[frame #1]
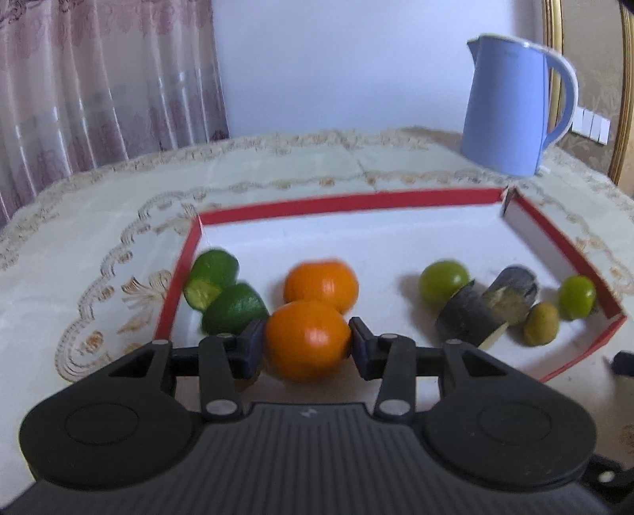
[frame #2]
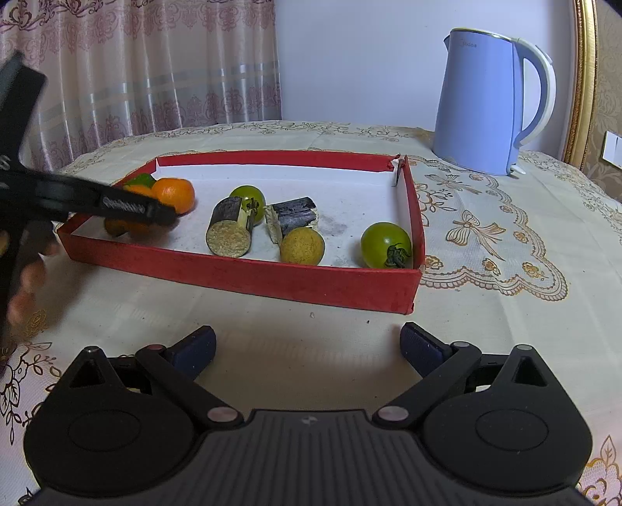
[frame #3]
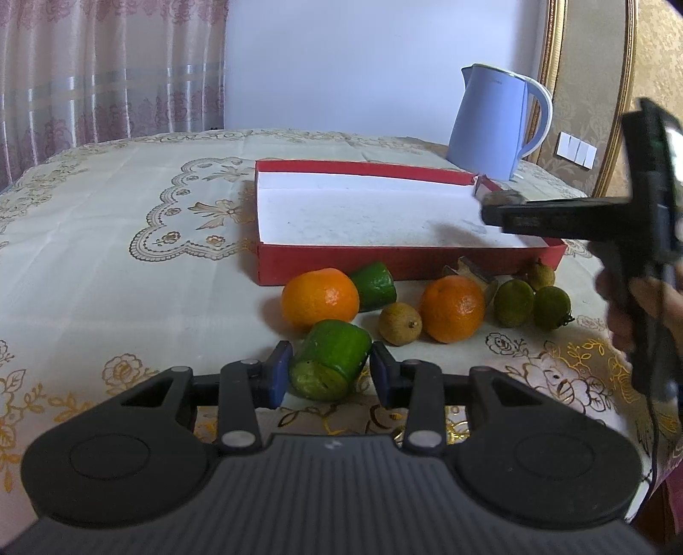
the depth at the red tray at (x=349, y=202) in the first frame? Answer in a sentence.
It's roughly 25.1 centimeters from the lens.

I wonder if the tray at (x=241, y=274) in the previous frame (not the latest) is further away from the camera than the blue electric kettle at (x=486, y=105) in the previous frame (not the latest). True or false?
False.

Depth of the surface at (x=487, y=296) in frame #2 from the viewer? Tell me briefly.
Roughly 17.5 centimeters from the viewpoint.

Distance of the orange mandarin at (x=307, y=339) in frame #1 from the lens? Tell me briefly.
Close to 12.0 centimeters.

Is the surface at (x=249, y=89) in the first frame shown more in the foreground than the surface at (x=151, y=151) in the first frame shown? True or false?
False.

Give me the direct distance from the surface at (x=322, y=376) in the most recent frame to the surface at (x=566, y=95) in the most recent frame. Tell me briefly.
Looks like 120.9 centimeters.

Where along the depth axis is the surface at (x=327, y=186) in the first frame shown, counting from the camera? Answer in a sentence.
Its depth is about 34.3 centimeters.

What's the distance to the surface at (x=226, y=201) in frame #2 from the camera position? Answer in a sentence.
I'd say 21.3 centimeters.

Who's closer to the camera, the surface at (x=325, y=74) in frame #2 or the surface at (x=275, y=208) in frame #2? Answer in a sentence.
The surface at (x=275, y=208) in frame #2 is closer to the camera.

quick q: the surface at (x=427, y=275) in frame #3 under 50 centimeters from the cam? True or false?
True.

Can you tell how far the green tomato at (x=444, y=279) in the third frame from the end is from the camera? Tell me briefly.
About 17.1 centimeters from the camera.

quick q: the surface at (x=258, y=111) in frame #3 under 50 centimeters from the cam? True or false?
False.

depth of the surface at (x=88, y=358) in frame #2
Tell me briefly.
6.9 centimeters, roughly.

